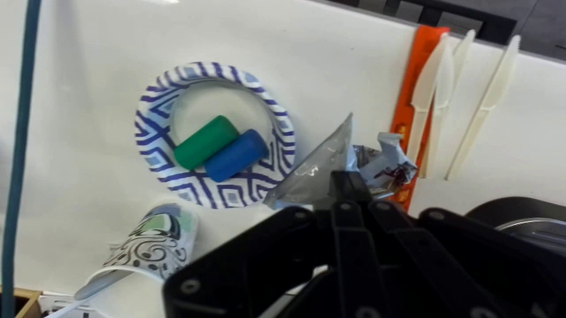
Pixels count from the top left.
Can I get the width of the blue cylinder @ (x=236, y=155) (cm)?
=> 2.9 cm
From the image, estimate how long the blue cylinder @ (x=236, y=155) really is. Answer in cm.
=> 6.7 cm
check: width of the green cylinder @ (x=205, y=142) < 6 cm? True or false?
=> true
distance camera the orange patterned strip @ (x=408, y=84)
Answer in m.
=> 0.296 m
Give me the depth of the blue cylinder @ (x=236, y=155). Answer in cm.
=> 31.7 cm
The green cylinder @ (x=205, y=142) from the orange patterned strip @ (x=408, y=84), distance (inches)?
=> 7.7 in
